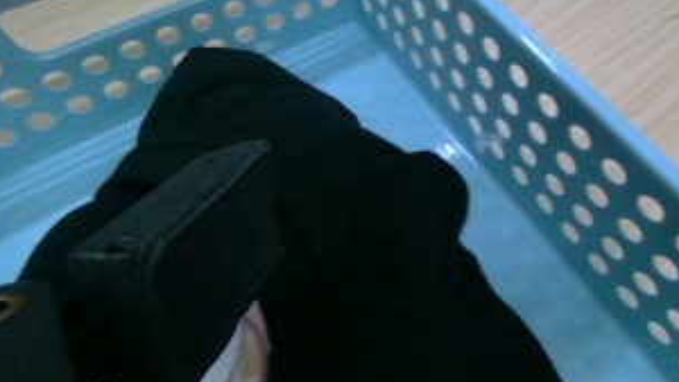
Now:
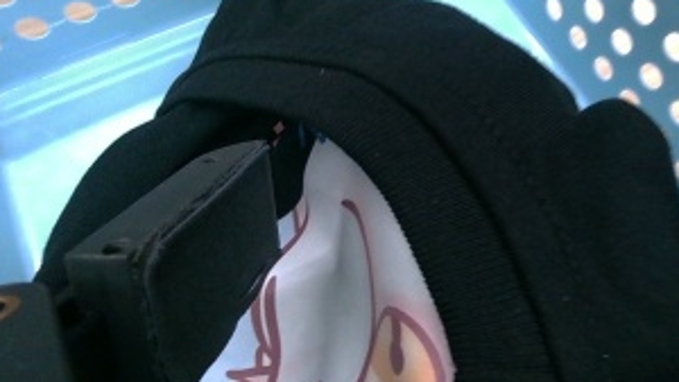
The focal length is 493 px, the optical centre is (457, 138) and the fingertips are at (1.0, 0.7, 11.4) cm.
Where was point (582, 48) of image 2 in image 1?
[459, 110]
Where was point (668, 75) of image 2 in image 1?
[512, 127]
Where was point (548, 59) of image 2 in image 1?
[437, 121]
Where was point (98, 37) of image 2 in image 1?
[58, 140]
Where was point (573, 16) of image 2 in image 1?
[447, 86]
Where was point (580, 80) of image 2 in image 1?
[462, 134]
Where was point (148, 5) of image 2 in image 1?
[100, 110]
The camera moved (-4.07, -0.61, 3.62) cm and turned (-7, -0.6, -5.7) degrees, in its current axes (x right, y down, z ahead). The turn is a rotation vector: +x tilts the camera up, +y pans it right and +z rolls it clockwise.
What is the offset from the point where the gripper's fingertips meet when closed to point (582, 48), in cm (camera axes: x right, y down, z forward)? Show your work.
Match in image 1: (459, 110)
Lens distortion: small
With the camera's turn undone = (459, 110) rotated by (7, 0.6, 5.7) degrees = (470, 50)
Shift in x = 470 - 582 = -112 px
Pixels from centre = 470 - 457 = 13 px
Depth = (focal length * move right - pixels from centre * move ahead) / shift = (493 * (-4.07) - 13 * 3.62) / (-112) = (-2006.51 - 47.06) / (-112) = -2053.57 / (-112) = 18.3 cm
Right of the camera = (x - centre x) * depth / focal length = (582 - 457) * 18.3 / 493 = 4.6 cm
Down from the camera = (y - centre y) * depth / focal length = (48 - 138) * 18.3 / 493 = -3.3 cm
From the fingertips = (right, down, depth) - fingertips = (4.6, -3.3, 18.3) - (1.0, 0.7, 11.4) = (3.6, -4.0, 6.9) cm
Would the fingertips close on that exact spot? no
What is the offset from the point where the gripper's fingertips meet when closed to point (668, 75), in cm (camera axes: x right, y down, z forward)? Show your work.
Match in image 1: (512, 127)
Lens distortion: small
With the camera's turn undone = (512, 127) rotated by (7, 0.6, 5.7) degrees = (522, 72)
Shift in x = 522 - 668 = -146 px
Pixels from centre = 522 - 457 = 65 px
Depth = (focal length * move right - pixels from centre * move ahead) / shift = (493 * (-4.07) - 65 * 3.62) / (-146) = (-2006.51 - 235.3) / (-146) = -2241.81 / (-146) = 15.4 cm
Right of the camera = (x - centre x) * depth / focal length = (668 - 457) * 15.4 / 493 = 6.6 cm
Down from the camera = (y - centre y) * depth / focal length = (75 - 138) * 15.4 / 493 = -2.0 cm
From the fingertips = (right, down, depth) - fingertips = (6.6, -2.0, 15.4) - (1.0, 0.7, 11.4) = (5.6, -2.7, 4.0) cm
Would the fingertips close on that exact spot? no
